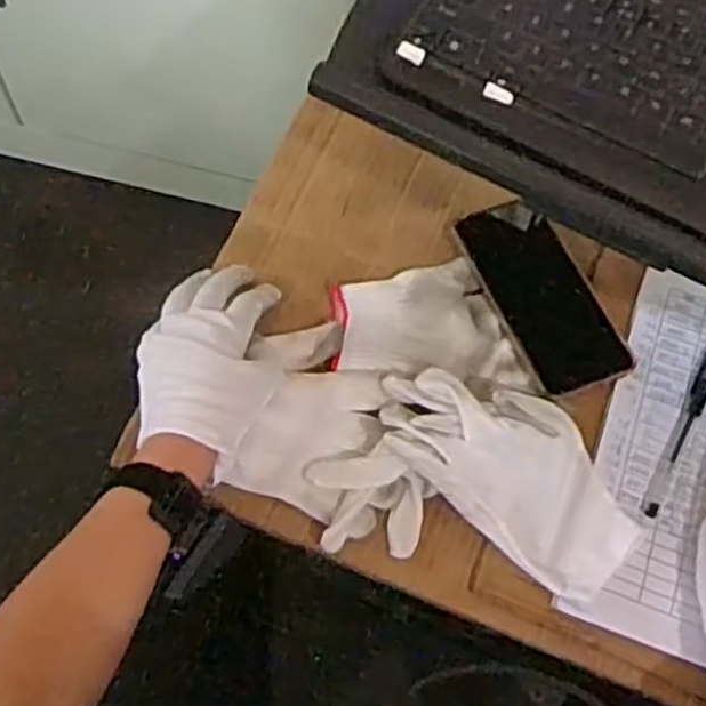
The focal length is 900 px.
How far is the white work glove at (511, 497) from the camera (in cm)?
62.3
